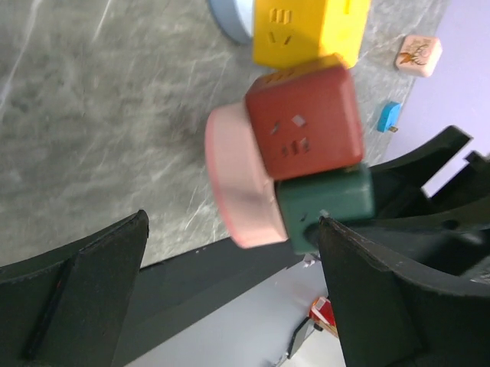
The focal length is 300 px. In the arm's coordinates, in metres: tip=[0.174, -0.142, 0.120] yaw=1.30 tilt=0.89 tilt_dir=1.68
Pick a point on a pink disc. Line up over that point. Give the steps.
Pink disc: pixel (233, 183)
Spot straight below the gripper: (117, 150)
Gap right in the image ~ 0.024 m
Gap up in the image ~ 0.000 m
Image right, in the arm's axes = (cos(yaw), sin(yaw)) = (cos(1.30), sin(1.30)) = (0.267, 0.964)
Image up, in the arm's axes = (-sin(yaw), cos(yaw)) = (-0.964, 0.267)
Move = gap right * image right + gap up * image up = 0.024 * (0.267, 0.964) + 0.000 * (-0.964, 0.267) = (0.006, 0.023) m
Target = tip + move = (0.174, -0.142) + (0.006, 0.023) = (0.180, -0.119) m
Distance to move = sqrt(0.006**2 + 0.023**2) = 0.024 m
Lined up to begin with (within 0.02 m)? 0.024 >= 0.02, so no
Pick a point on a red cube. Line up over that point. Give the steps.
Red cube: pixel (306, 121)
Spot straight below the gripper: (117, 150)
Gap right in the image ~ 0.054 m
Gap up in the image ~ 0.038 m
Image right, in the arm's axes = (cos(yaw), sin(yaw)) = (cos(1.30), sin(1.30)) = (0.267, 0.964)
Image up, in the arm's axes = (-sin(yaw), cos(yaw)) = (-0.964, 0.267)
Move = gap right * image right + gap up * image up = 0.054 * (0.267, 0.964) + 0.038 * (-0.964, 0.267) = (-0.022, 0.062) m
Target = tip + move = (0.174, -0.142) + (-0.022, 0.062) = (0.152, -0.080) m
Distance to move = sqrt((-0.022)**2 + 0.062**2) = 0.066 m
Lined up to begin with (within 0.02 m)? 0.066 >= 0.02, so no
